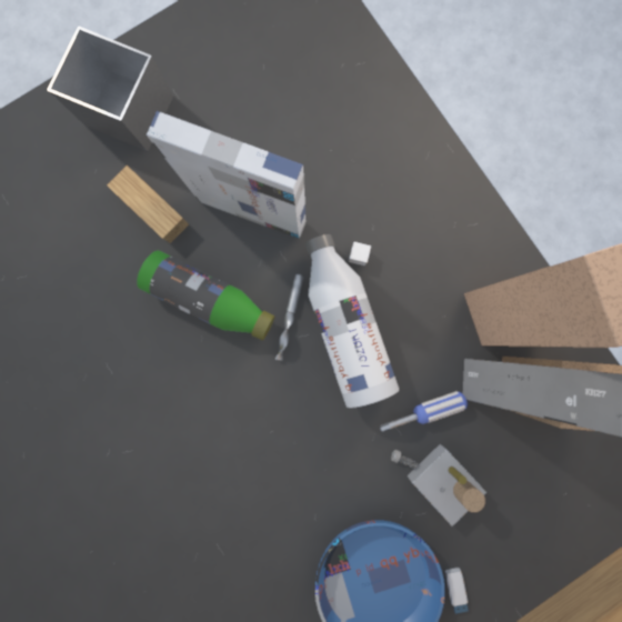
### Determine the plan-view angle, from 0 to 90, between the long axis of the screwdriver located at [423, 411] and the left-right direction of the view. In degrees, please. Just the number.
19

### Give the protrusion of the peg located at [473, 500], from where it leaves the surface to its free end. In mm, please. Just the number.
27

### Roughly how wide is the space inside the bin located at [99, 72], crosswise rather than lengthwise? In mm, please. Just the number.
71

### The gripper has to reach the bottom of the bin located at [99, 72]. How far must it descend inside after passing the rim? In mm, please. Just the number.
67

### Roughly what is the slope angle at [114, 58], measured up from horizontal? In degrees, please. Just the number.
90

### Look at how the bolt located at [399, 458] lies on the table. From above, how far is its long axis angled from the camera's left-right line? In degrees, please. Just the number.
26

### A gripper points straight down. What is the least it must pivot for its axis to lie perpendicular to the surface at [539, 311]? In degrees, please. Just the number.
90

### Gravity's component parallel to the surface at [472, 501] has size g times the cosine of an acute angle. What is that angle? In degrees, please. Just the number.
90

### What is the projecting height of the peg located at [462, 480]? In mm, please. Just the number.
32

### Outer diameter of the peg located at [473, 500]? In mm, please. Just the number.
22

